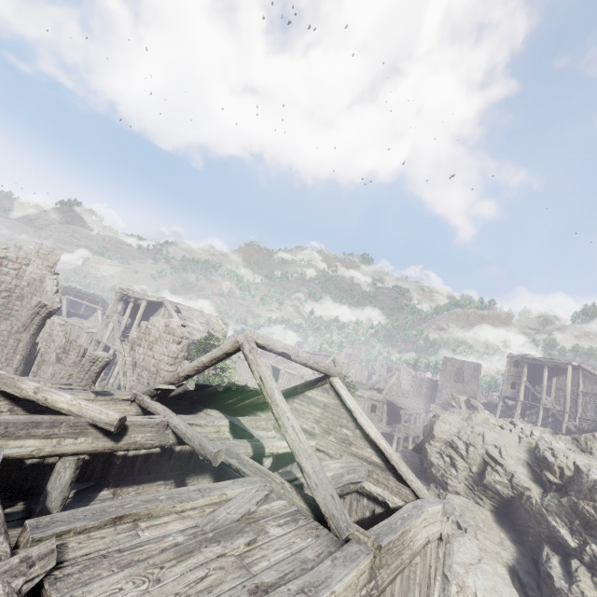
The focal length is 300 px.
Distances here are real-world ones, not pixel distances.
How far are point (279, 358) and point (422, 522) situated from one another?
1494 inches

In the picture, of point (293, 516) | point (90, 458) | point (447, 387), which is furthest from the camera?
point (447, 387)

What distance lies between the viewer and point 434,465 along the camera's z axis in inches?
683

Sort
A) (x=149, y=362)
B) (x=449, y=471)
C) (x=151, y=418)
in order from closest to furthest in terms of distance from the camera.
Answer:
(x=151, y=418) < (x=149, y=362) < (x=449, y=471)

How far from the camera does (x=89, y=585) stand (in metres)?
3.20

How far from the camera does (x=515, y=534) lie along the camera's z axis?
1388cm

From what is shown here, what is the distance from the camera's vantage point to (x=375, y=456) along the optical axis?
9953 millimetres

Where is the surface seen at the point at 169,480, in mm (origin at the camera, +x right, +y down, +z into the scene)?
(-5207, 7350, 12031)

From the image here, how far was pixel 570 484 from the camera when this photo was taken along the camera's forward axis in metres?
13.0

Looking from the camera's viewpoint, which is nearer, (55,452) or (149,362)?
(55,452)

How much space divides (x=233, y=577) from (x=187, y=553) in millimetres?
687

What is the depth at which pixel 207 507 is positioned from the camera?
5250mm

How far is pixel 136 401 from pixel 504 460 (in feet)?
57.2

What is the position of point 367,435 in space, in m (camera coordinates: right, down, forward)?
(2.36, 4.70, 10.27)

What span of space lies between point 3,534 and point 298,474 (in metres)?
5.67

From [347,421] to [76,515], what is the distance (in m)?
8.59

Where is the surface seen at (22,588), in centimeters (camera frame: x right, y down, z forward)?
(-265, 279, 287)

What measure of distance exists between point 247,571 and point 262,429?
8.12 m

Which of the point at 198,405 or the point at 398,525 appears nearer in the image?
the point at 398,525

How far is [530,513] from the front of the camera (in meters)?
13.4

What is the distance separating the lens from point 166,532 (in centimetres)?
437

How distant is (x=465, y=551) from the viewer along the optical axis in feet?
41.7

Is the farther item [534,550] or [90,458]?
[534,550]
